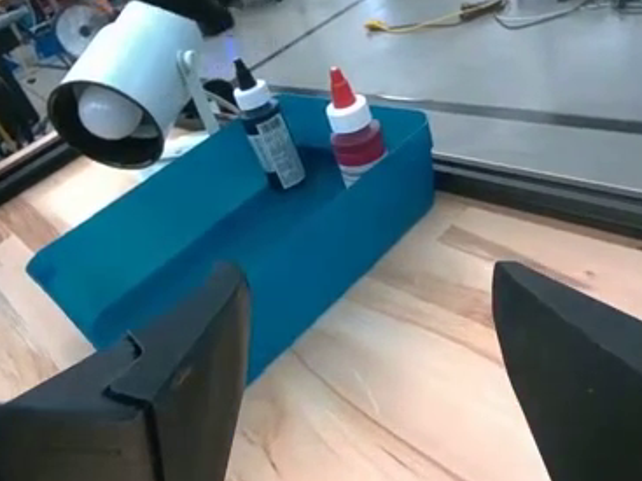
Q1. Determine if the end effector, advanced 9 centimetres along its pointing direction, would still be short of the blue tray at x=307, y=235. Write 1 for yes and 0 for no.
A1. 1

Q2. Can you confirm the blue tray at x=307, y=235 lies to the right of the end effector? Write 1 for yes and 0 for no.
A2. 0

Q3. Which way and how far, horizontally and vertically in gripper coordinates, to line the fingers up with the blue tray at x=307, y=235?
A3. left: 1.8 centimetres, down: 8.6 centimetres

